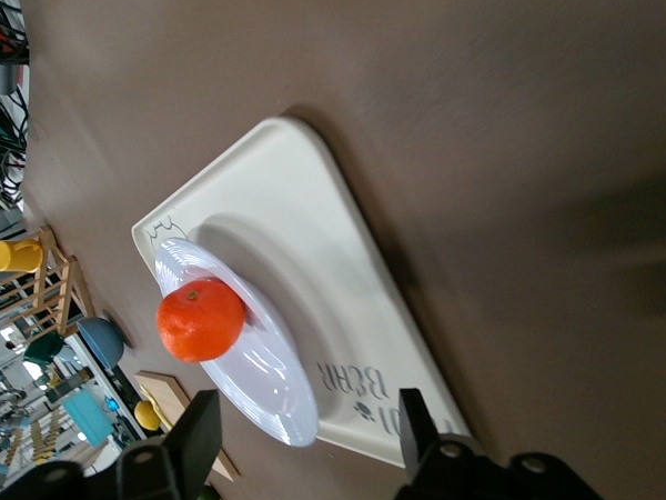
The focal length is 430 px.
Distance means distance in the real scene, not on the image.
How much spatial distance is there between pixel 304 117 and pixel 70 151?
19.34 inches

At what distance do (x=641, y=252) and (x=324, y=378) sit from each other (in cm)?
27.1

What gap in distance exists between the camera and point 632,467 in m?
0.204

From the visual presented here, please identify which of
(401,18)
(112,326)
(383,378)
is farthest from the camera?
(112,326)

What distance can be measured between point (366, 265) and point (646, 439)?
0.519 feet

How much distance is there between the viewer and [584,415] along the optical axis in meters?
0.208

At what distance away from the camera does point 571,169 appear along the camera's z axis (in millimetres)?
159

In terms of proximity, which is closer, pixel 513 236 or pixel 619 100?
pixel 619 100

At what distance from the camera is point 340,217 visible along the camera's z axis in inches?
9.98

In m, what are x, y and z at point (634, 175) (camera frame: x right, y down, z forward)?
(0.104, -0.026, 0.145)

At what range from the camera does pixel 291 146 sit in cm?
25.2

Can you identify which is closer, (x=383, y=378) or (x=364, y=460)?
(x=383, y=378)

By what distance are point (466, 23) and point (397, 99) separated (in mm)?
45

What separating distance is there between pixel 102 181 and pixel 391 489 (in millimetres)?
491

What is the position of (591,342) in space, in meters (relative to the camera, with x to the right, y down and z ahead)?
(0.114, 0.041, 0.187)

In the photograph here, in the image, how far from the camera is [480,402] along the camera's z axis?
10.13 inches

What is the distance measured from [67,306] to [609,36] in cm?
117.3

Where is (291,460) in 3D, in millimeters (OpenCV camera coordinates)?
(-55, 276, 562)

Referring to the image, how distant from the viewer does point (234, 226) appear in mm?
348

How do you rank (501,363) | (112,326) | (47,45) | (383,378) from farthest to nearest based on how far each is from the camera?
(112,326) → (47,45) → (383,378) → (501,363)

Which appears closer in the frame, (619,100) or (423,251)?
(619,100)

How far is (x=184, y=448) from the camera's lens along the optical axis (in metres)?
0.120

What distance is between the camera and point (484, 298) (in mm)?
217
